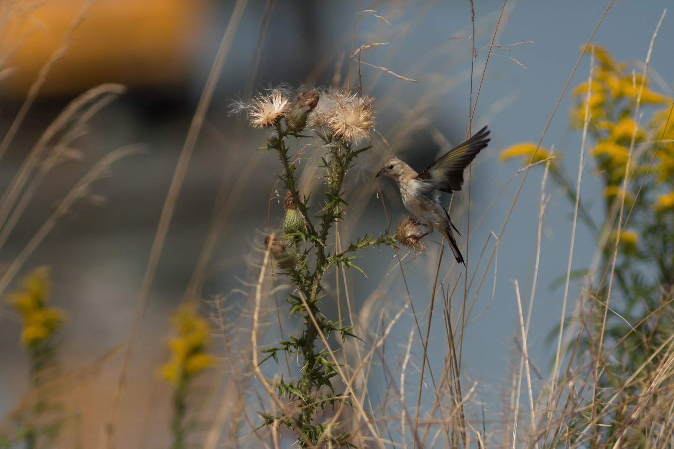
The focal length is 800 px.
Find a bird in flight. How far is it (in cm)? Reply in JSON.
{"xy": [433, 183], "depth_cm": 80.2}
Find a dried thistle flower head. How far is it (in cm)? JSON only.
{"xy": [351, 117], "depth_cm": 69.4}
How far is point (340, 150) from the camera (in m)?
0.711
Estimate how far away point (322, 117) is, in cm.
71.7
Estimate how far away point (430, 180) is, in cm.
80.5
